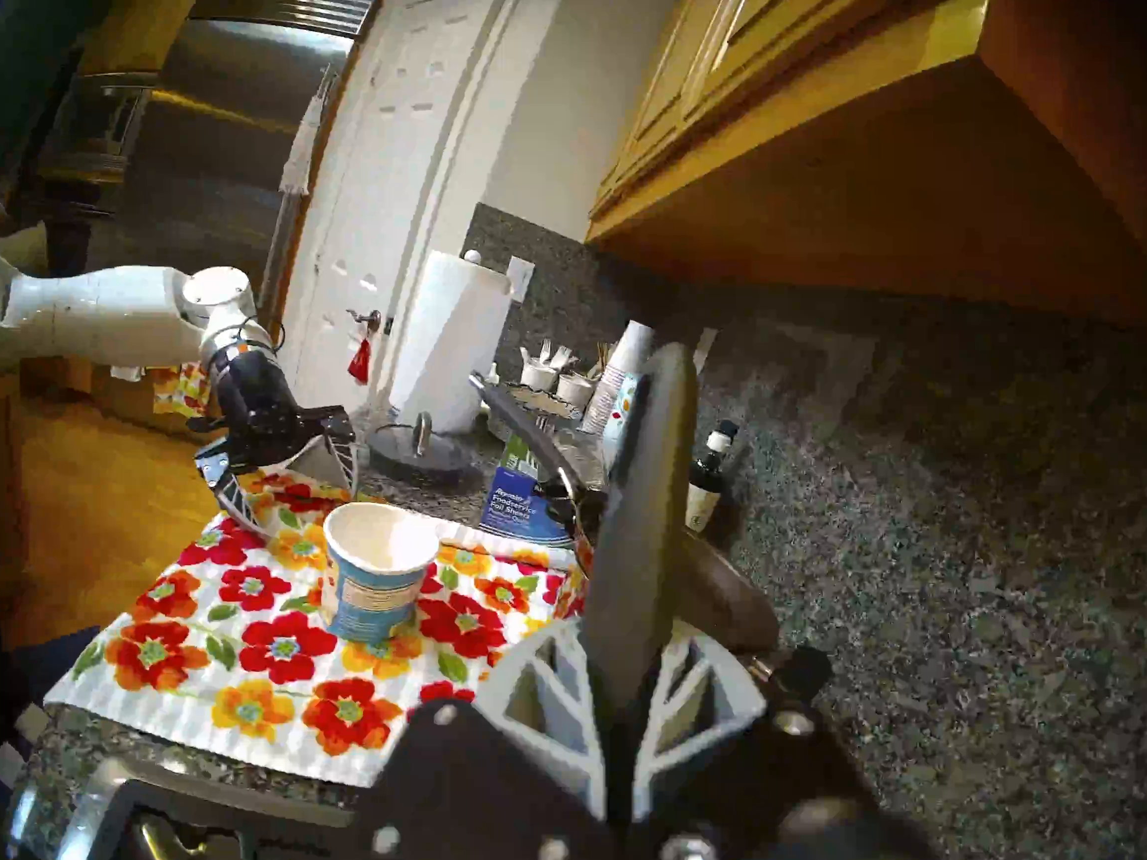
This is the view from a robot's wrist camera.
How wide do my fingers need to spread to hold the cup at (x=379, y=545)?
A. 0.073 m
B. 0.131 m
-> A.
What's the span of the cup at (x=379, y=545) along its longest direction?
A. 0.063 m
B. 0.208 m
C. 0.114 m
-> C.
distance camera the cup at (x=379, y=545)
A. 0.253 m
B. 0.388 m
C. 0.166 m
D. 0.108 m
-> B.
